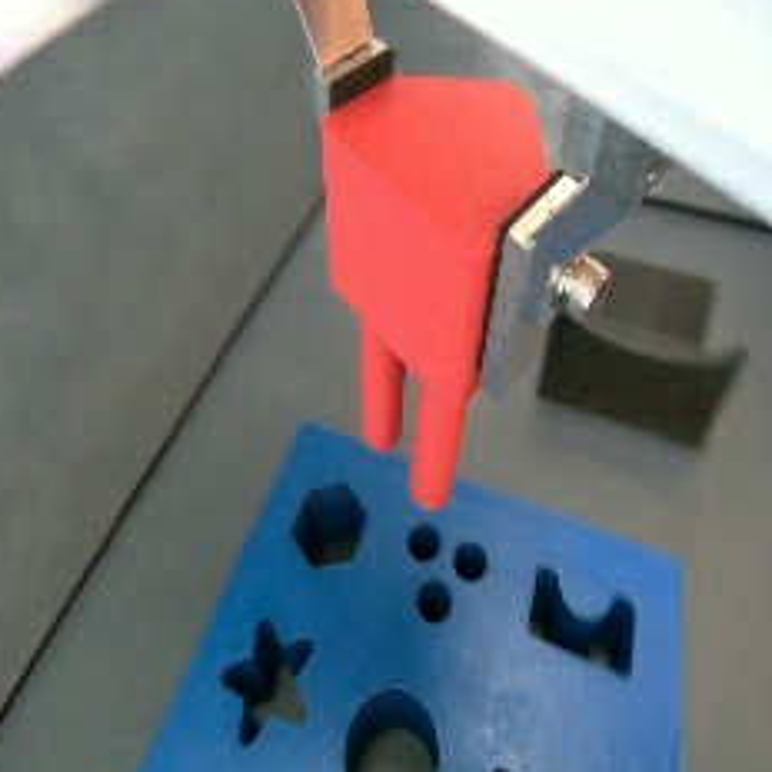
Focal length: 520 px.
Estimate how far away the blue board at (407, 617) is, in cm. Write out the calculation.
Physical size: about 24.1 cm
Endpoints: (214, 617), (680, 617)
Size in pixels = 680 - 214 = 466 px
Distance = focal length * physical size / size in pixels = 520 * 24.1 / 466 = 26.9 cm
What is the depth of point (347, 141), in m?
0.127
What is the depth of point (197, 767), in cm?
23.8
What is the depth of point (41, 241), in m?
0.354
